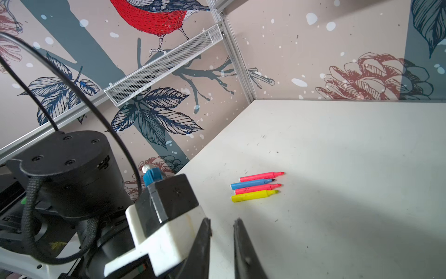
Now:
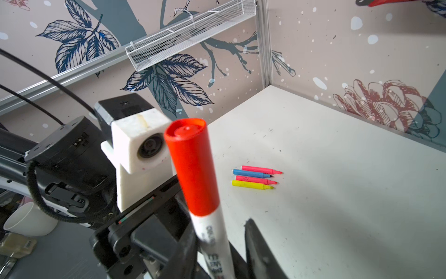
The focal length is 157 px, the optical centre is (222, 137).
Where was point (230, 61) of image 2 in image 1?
[210, 86]
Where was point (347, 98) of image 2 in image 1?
[329, 87]
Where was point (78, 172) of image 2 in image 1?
moved
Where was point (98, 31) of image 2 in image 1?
[79, 81]
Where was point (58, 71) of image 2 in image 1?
[40, 124]
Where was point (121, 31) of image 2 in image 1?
[101, 77]
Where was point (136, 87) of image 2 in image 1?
[121, 127]
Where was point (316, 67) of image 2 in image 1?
[290, 69]
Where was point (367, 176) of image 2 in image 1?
[377, 149]
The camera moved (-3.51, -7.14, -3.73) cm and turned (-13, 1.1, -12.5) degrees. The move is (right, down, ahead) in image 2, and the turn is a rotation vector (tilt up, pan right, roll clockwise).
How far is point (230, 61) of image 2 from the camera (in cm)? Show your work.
In image 1: (210, 86)
Lens distortion: small, but non-square pixels can throw off triangulation
Depth by eye ≈ 70.7 cm
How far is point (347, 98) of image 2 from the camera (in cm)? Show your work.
In image 1: (329, 87)
Lens distortion: small
Corrected for the turn = (329, 87) rotated by (13, -1.1, 12.5) degrees = (346, 73)
Parallax in y = 73 − 98 = -25 px
Pixels from centre = 73 − 137 = -64 px
Depth = (focal length × move down − pixels from centre × move ahead) ÷ parallax = (157 × (-7.14) − (-64) × (-3.73)) ÷ (-25) = (-1120.98 − 238.72) ÷ (-25) = -1359.7 ÷ (-25) = 54.4 cm
